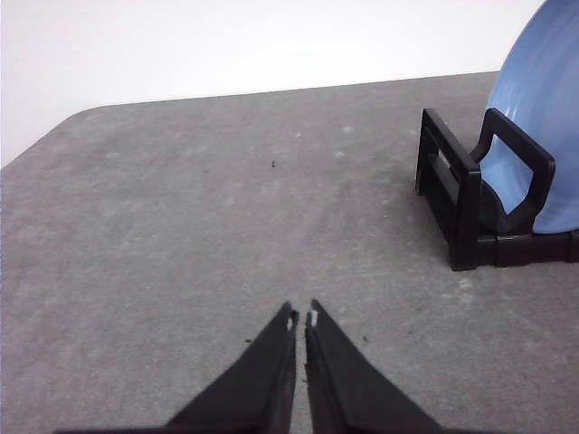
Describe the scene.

A mostly bare grey surface with a few small dark marks fills the view. On the right, a black rack holds a blue plate that is cut off by the edge of the photo. The blurry dark tips of the gripper show at the bottom, and the background is plain white.

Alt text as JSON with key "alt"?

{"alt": "A blue plate standing in a black rack on a grey surface, with dark gripper tips at the bottom"}

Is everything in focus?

No, the dark gripper tips at the bottom are blurry, while the rest is fairly sharp.

Need the closer of the rack at (471, 198) and the blue plate at (543, 109) to the camera.

the rack

